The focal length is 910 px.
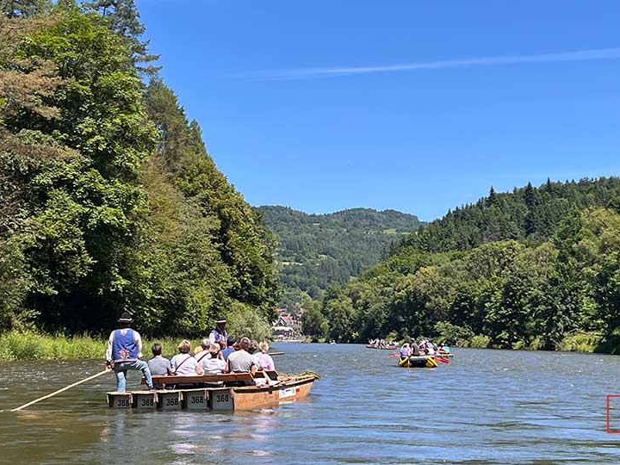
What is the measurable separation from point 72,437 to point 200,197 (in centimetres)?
6301

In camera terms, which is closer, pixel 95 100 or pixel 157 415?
pixel 157 415

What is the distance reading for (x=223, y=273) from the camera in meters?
75.4

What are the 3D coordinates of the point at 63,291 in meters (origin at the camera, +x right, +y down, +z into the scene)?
(-13.91, 3.33, 50.98)

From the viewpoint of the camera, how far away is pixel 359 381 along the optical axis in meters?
37.4

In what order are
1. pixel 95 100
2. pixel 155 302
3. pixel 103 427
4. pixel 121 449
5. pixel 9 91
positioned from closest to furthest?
pixel 121 449 → pixel 103 427 → pixel 9 91 → pixel 95 100 → pixel 155 302

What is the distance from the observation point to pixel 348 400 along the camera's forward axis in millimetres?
26682

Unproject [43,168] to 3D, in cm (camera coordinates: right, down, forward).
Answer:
(-1352, -325, 4585)

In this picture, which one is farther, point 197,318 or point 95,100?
point 197,318

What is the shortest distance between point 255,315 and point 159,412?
182ft

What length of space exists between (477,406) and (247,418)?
848 centimetres

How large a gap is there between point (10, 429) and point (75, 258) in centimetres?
3013

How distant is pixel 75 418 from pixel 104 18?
135ft

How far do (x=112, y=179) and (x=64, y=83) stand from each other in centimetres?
556

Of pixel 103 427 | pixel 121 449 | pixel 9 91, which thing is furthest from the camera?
pixel 9 91

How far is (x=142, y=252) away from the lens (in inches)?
2179

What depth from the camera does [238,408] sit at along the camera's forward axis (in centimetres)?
2185

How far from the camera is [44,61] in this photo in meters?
46.5

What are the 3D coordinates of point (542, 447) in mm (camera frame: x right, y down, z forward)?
(4262, 3946, 16678)

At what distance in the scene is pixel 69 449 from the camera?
14865mm

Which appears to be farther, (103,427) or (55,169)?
(55,169)

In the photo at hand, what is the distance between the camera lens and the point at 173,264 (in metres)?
62.8

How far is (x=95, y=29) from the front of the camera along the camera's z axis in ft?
166
